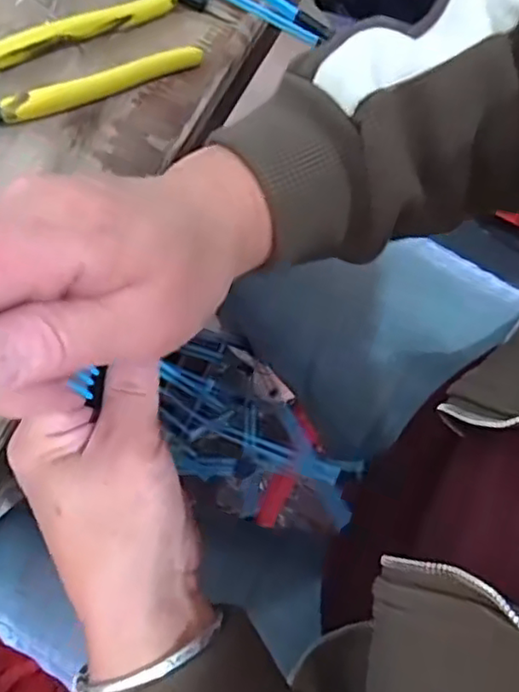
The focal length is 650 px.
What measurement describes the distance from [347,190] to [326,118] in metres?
0.026

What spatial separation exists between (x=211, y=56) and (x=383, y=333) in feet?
0.685

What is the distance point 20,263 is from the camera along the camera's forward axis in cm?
15.1

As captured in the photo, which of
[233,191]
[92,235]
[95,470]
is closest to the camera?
[92,235]

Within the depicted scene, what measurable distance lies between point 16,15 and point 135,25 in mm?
63

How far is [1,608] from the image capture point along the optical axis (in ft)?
1.340

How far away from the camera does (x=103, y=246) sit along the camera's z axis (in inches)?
6.43

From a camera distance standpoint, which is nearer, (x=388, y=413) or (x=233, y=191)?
(x=233, y=191)

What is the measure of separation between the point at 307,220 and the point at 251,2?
0.161 m

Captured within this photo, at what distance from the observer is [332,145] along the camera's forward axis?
22.6cm

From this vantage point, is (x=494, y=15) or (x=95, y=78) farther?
(x=95, y=78)

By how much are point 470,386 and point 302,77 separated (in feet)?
0.422

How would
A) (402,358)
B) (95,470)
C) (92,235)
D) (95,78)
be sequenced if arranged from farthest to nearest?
(402,358) → (95,78) → (95,470) → (92,235)

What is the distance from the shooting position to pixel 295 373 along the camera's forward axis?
483 mm

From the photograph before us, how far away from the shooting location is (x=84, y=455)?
0.788 feet

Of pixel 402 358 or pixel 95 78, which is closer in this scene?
pixel 95 78

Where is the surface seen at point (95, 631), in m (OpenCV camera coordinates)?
(-0.059, 0.102, 0.235)

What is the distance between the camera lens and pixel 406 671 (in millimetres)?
214

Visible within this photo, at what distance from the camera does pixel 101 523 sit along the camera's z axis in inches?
8.96

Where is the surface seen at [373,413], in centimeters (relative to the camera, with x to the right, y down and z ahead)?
(7.6, 4.4, 44.8)

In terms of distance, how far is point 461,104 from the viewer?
23.3 cm

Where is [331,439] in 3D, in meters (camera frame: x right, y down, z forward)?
(0.051, 0.066, 0.472)

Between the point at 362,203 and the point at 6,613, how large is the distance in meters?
0.339
